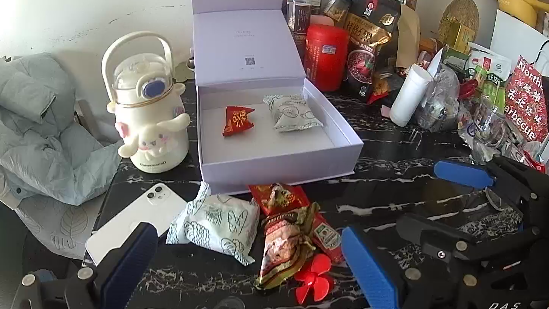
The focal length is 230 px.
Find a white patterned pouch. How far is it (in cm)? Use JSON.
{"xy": [220, 223], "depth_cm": 22.7}
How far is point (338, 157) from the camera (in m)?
0.303
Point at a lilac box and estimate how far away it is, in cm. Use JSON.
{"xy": [245, 52], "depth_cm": 45.3}
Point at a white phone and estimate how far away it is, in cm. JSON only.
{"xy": [159, 204], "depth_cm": 28.2}
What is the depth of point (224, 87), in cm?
43.6
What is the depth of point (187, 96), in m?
0.513
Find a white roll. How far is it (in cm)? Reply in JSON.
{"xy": [418, 80], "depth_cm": 34.8}
